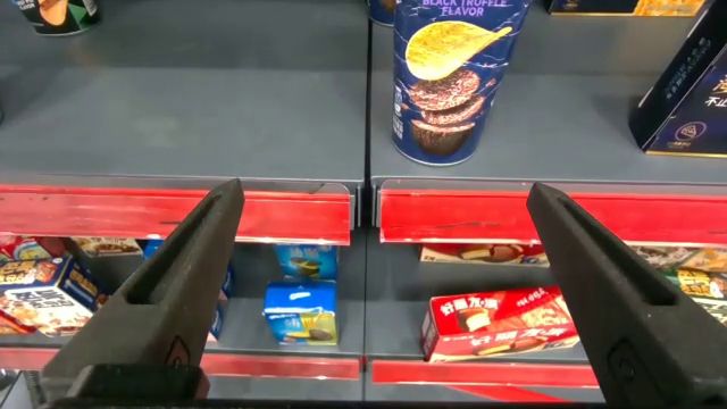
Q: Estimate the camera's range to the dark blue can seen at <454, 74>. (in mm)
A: 231 mm.
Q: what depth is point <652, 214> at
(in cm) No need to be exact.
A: 26 cm.
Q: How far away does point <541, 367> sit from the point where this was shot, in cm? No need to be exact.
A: 58 cm.
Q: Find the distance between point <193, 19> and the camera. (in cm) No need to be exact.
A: 41 cm.
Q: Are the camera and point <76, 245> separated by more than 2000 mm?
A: No.
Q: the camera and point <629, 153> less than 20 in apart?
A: Yes.
